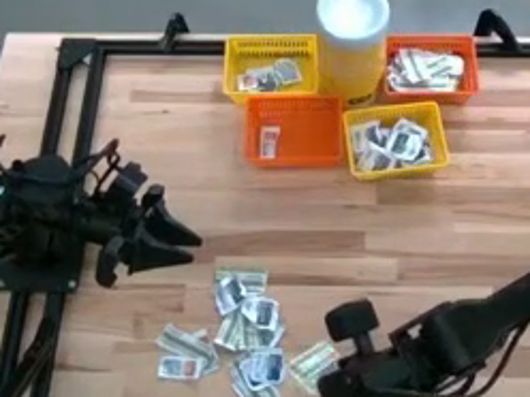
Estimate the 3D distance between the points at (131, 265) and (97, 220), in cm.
7.3
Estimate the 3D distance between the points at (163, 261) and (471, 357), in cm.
39.5
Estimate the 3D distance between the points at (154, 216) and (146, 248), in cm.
6.2
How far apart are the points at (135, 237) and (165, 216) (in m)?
0.083
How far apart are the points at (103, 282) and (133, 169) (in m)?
0.143
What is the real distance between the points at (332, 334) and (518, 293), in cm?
25.6
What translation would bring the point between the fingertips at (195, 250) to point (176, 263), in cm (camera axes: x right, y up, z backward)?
-1.9, -1.3, 2.3
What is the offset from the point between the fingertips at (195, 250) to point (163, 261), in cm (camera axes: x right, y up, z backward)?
-3.4, -0.9, 2.8
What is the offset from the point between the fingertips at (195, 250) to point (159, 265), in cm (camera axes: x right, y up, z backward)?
-4.0, -1.5, 2.6
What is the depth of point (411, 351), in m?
0.698
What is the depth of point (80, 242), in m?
0.858
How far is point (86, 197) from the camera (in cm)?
85.9
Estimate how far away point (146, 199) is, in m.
0.915
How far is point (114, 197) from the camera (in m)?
0.827
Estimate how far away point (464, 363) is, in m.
0.669
